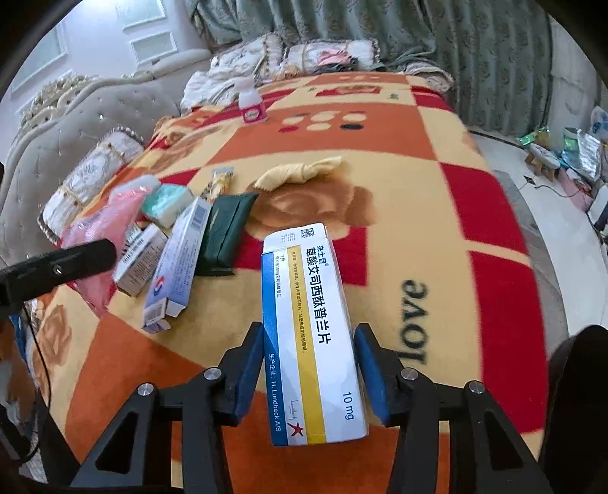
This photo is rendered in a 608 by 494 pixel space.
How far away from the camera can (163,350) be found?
0.151 m

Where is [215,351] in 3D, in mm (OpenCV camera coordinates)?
(-61, 55, 144)

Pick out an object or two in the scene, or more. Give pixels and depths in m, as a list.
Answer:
- white pill box (308, 327): 0.100 m
- green pouch (224, 236): 0.190 m
- yellow cloth (300, 171): 0.219 m

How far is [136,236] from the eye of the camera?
0.696 ft

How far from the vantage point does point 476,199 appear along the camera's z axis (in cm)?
17.8

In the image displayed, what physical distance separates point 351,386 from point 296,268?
6.3 cm

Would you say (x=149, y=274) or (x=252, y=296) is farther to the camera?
(x=149, y=274)

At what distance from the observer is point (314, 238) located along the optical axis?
13.0 centimetres

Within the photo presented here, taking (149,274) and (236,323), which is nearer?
(236,323)

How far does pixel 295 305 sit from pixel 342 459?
3.50 inches

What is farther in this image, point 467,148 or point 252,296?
point 467,148

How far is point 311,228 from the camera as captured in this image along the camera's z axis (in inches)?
5.36

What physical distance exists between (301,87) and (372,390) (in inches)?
31.00

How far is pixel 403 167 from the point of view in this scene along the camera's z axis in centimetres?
22.2

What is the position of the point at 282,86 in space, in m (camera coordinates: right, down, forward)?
(-0.084, -0.668, 0.657)

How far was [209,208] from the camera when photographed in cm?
20.6

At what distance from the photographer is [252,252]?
0.624 feet

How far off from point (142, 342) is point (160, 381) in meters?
0.044
